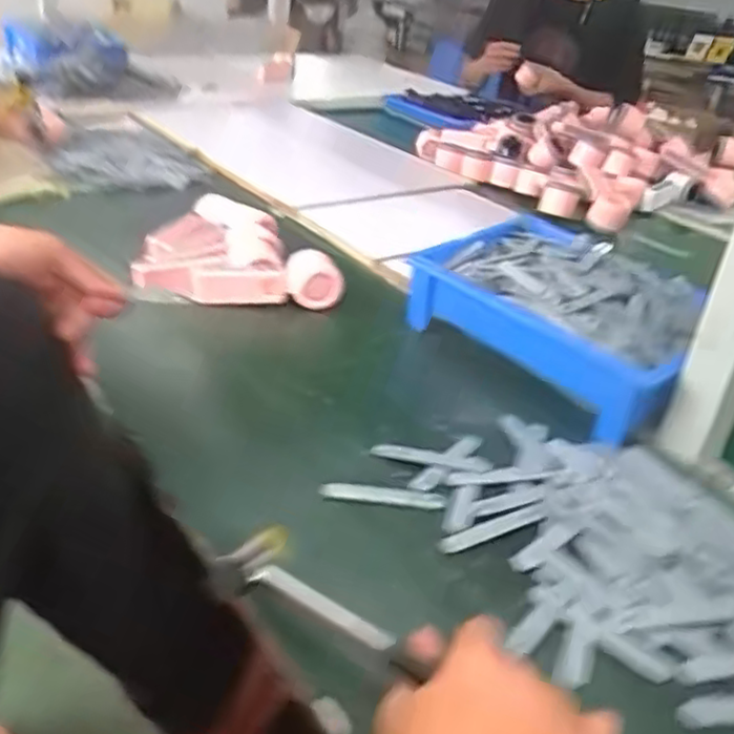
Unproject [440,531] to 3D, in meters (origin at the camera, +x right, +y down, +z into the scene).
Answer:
(0.056, 0.125, 0.556)

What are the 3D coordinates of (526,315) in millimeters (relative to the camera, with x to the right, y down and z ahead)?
(159, -51, 722)

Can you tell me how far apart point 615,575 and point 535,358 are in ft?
0.870

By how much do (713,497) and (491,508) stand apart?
195 millimetres

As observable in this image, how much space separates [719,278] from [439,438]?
278 millimetres

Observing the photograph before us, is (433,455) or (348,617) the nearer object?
(348,617)

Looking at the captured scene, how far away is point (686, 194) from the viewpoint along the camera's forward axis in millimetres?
1419

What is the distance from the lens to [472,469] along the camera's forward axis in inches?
24.30

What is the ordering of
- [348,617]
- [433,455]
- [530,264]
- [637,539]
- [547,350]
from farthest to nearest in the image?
[530,264] > [547,350] > [433,455] > [637,539] > [348,617]

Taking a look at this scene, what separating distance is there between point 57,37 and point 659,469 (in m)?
1.615

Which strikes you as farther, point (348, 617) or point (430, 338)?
point (430, 338)

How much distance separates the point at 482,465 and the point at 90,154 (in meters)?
0.919

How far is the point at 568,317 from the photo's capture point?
0.718 meters

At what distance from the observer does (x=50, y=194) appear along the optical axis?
1.110 meters

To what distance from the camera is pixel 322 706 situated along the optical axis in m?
0.421

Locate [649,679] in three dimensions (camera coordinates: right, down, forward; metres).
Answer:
(0.178, 0.197, 0.468)

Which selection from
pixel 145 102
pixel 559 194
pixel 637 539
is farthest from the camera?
pixel 145 102

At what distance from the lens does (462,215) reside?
1.219 metres

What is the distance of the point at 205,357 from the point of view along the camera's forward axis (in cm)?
74.9

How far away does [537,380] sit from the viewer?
2.426ft

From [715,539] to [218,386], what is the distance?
17.66 inches

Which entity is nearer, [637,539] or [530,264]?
[637,539]

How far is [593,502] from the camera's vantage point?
1.945 feet
